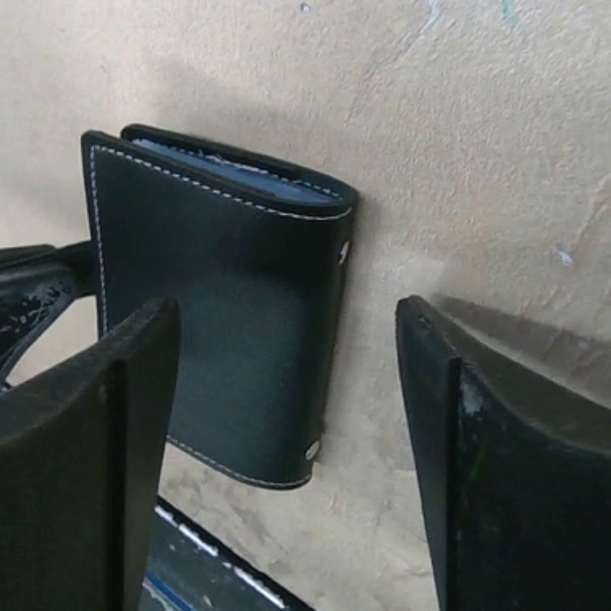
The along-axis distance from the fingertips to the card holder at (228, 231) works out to 2.2 cm.
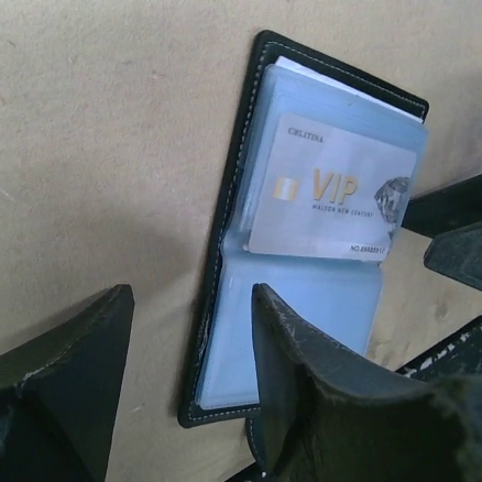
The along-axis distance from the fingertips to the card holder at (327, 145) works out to 5.6 cm.
